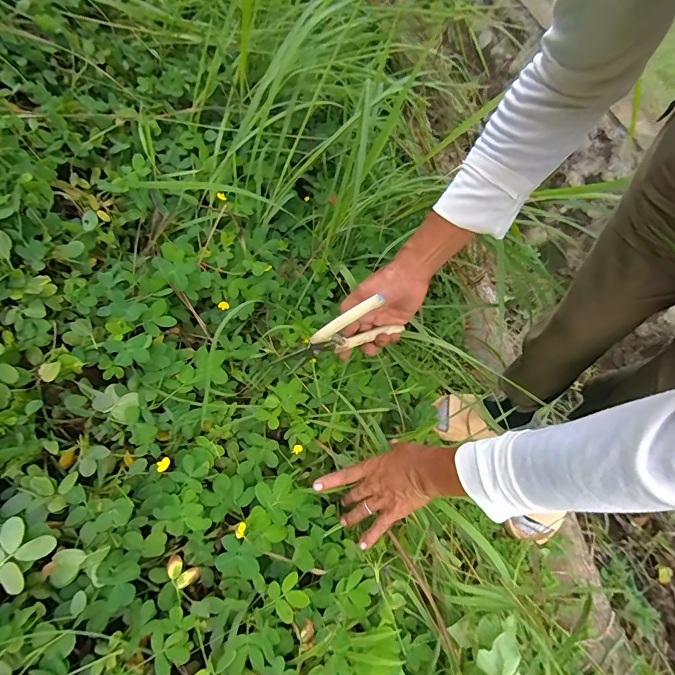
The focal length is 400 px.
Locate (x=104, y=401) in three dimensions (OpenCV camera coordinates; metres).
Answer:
(-0.252, 0.070, 0.431)

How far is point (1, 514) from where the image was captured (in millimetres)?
341

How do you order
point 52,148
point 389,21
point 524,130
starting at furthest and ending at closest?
point 389,21, point 52,148, point 524,130

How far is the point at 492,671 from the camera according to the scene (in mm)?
455

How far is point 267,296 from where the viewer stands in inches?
25.57

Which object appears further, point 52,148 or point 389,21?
point 389,21

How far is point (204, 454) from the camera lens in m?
0.475

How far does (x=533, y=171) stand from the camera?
390 mm

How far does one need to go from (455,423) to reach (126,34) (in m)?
0.988

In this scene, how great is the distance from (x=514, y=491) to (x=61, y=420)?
1.484ft

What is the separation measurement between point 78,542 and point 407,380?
59.6 centimetres

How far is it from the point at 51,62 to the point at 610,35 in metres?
0.686

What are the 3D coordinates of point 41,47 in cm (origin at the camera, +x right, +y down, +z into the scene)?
(-40.7, -39.9, 54.7)

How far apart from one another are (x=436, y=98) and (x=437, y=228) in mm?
954

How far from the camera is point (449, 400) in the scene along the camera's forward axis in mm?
945

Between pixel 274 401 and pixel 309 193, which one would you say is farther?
pixel 309 193

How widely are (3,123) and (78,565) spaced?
489 millimetres

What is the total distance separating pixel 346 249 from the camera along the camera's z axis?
75.3 cm

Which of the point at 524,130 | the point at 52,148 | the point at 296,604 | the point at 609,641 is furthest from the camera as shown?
the point at 609,641

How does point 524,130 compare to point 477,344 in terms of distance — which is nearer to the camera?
point 524,130

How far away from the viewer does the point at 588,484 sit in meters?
0.263

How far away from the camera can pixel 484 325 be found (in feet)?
3.573

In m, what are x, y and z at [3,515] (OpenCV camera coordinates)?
(-0.287, 0.153, 0.341)
